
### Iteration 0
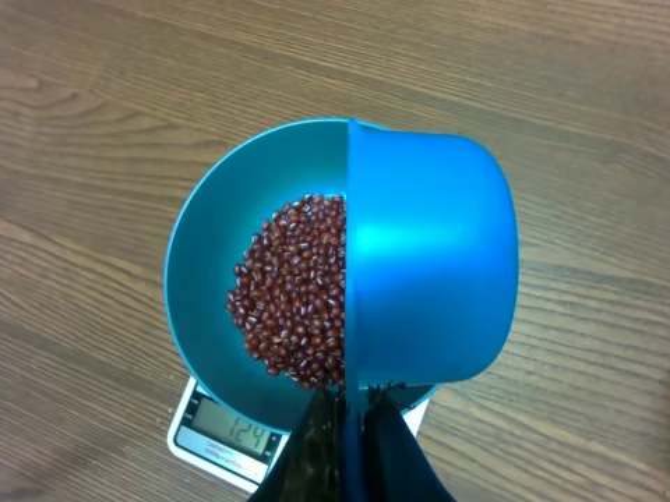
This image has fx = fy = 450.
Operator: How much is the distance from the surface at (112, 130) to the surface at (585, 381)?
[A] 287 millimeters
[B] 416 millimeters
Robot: B

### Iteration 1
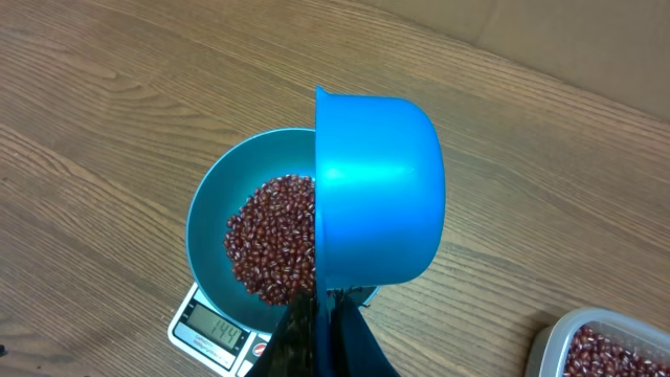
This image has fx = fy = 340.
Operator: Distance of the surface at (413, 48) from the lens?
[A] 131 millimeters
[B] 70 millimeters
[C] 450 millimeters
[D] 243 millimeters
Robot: C
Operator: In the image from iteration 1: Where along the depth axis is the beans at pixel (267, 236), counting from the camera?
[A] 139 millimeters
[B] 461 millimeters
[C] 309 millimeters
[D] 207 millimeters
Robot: C
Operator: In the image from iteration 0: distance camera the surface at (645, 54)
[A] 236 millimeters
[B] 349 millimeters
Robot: B

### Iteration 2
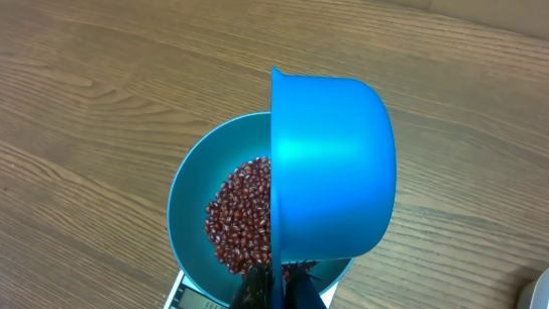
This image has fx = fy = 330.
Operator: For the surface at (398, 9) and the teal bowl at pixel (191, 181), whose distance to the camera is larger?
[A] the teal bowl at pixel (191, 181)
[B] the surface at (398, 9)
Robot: B
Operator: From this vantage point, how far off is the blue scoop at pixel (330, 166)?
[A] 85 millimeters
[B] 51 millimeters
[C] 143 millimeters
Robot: A
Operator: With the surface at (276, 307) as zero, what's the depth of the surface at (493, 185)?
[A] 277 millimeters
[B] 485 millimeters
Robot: A
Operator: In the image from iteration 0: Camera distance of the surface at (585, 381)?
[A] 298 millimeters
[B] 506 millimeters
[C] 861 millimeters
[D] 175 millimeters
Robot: A
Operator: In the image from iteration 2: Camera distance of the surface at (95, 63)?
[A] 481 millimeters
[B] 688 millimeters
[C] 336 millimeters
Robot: A

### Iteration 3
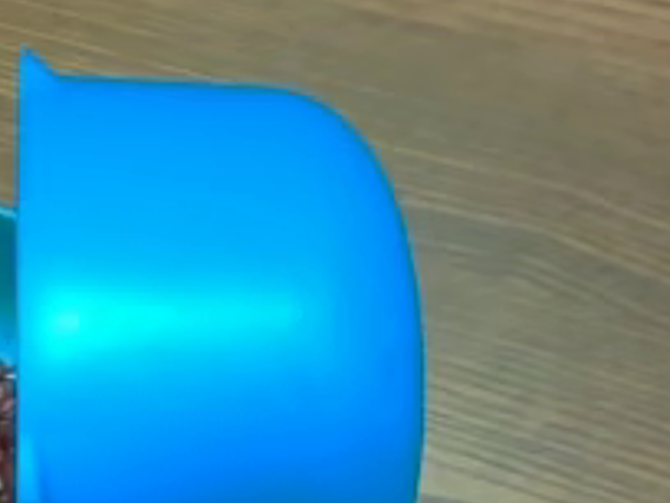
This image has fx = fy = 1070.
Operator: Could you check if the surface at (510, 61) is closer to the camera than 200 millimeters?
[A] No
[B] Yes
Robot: A
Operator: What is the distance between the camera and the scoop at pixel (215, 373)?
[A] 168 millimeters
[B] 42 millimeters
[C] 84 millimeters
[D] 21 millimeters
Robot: C
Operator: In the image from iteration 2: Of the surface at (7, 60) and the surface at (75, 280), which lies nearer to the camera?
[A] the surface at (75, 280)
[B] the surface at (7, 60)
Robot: A
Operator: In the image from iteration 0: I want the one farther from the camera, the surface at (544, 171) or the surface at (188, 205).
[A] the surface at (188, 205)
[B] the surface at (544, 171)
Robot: B
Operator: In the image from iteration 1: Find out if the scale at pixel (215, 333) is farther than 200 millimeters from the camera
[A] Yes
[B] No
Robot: A
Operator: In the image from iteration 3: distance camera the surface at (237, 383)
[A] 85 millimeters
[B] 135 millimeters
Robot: A
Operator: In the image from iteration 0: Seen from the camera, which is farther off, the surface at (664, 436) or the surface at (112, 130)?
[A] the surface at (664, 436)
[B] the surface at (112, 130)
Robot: B
